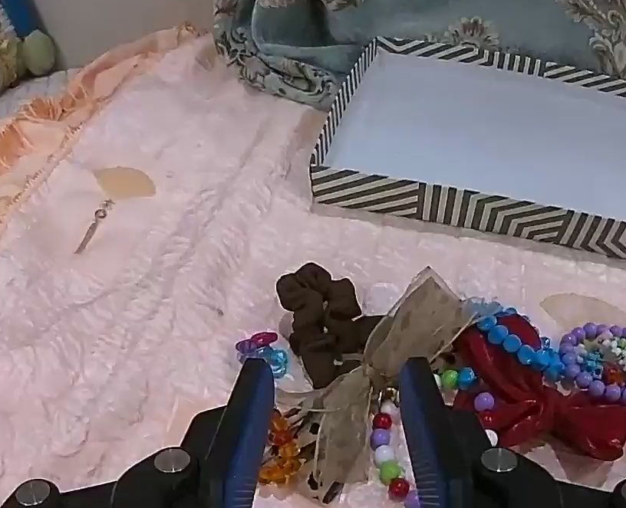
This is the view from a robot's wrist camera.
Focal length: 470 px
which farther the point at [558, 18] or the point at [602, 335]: point at [558, 18]
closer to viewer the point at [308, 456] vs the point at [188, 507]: point at [188, 507]
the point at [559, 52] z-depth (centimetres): 41
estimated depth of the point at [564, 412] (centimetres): 20
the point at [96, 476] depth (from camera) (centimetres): 20
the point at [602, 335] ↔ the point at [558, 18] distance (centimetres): 36
